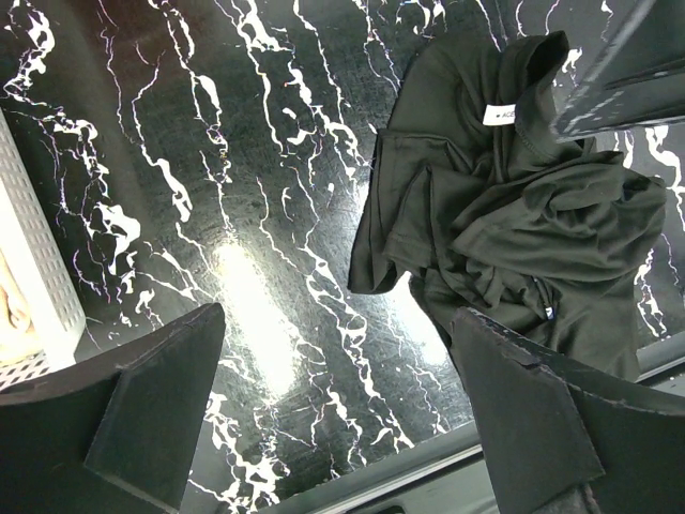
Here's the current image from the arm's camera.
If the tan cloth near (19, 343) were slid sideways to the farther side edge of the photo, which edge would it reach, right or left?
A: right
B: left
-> A
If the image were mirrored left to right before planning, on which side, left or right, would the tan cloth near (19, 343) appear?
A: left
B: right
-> B
